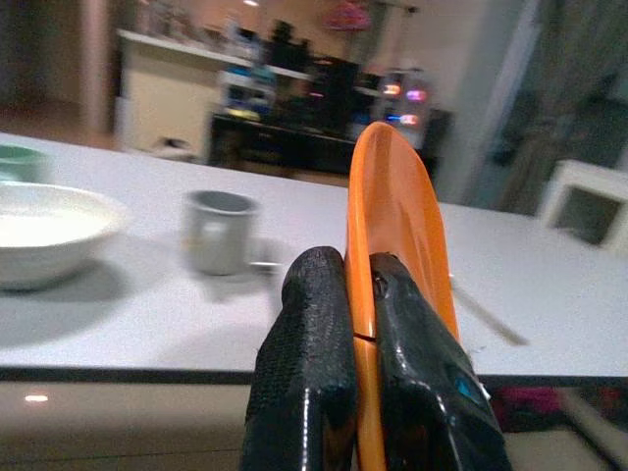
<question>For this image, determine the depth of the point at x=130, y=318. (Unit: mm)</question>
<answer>about 356 mm</answer>
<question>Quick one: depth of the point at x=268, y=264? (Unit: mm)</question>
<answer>about 499 mm</answer>
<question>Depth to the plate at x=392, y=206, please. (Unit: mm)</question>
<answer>about 179 mm</answer>
